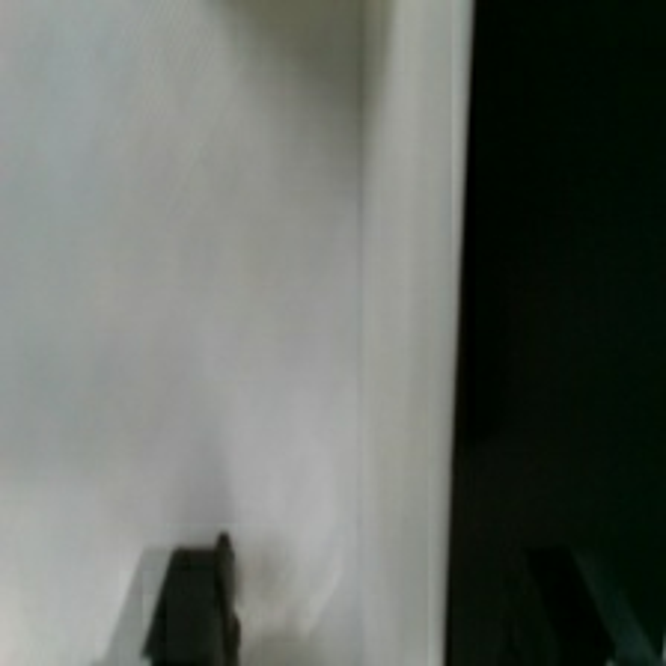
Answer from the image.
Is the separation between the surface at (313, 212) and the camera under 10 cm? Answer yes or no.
Yes.
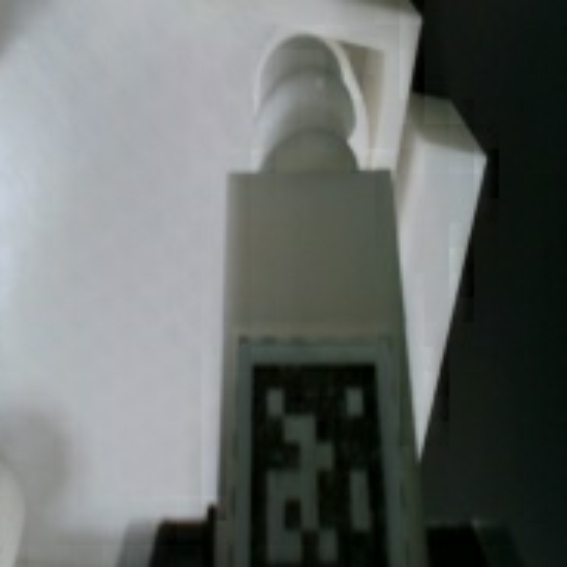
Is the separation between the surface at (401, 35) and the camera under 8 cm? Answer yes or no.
No.
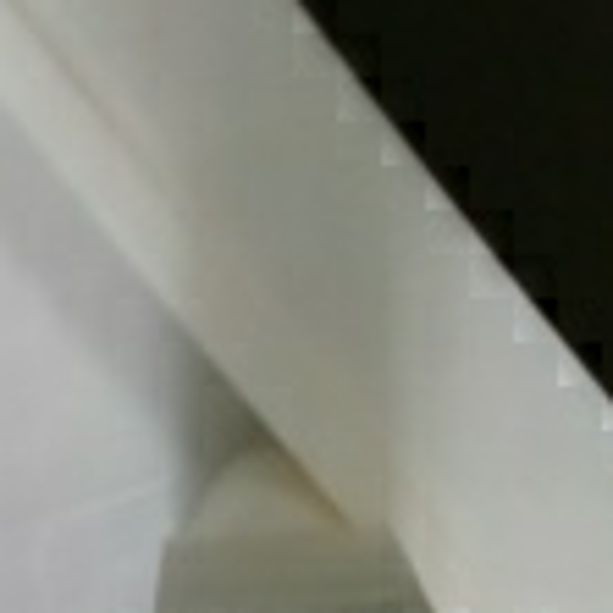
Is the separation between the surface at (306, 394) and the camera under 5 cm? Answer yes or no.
No.
